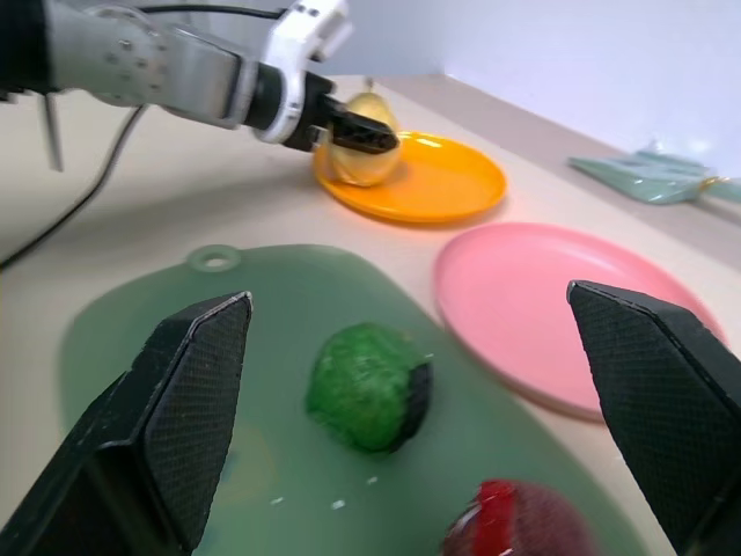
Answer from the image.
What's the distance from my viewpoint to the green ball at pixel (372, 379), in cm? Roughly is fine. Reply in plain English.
Along the camera's viewing axis, the green ball at pixel (372, 379) is 19 centimetres out.

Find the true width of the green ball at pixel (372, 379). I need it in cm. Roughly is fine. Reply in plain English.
Edge to edge, the green ball at pixel (372, 379) spans 5 centimetres.

